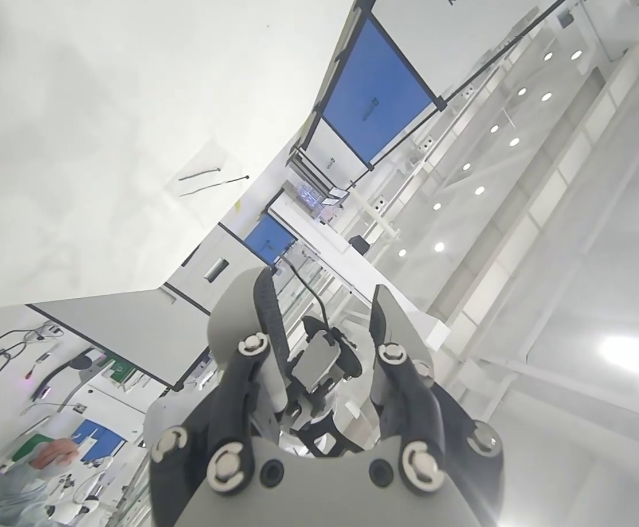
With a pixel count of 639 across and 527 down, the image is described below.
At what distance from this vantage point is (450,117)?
4480mm

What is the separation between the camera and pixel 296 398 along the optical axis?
198 mm

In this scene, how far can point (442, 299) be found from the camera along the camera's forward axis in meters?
3.47

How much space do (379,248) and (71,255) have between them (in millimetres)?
4777

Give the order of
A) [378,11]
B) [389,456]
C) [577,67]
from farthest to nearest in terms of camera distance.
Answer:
[577,67]
[378,11]
[389,456]

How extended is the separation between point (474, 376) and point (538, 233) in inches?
76.86

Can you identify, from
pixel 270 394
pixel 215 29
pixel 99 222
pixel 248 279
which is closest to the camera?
pixel 270 394

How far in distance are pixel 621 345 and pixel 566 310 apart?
0.56m

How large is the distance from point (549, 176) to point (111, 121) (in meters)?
4.39

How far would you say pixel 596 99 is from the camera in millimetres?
3333

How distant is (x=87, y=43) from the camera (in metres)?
0.15

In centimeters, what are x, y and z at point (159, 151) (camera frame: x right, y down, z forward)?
(-17.4, -12.1, 29.9)

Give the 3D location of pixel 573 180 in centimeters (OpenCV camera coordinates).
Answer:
(318.8, -105.2, 325.9)

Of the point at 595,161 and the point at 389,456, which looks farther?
the point at 595,161

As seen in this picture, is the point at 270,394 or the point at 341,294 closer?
the point at 270,394

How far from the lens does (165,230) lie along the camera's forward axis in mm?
471

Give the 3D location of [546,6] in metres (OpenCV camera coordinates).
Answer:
(1.350, -1.543, 1.554)

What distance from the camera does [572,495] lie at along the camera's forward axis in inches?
64.77

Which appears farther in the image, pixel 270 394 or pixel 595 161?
pixel 595 161

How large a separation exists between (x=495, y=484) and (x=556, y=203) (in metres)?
4.40

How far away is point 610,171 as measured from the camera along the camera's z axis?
2920 mm

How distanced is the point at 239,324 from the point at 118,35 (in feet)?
0.64

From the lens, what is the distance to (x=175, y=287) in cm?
107.6
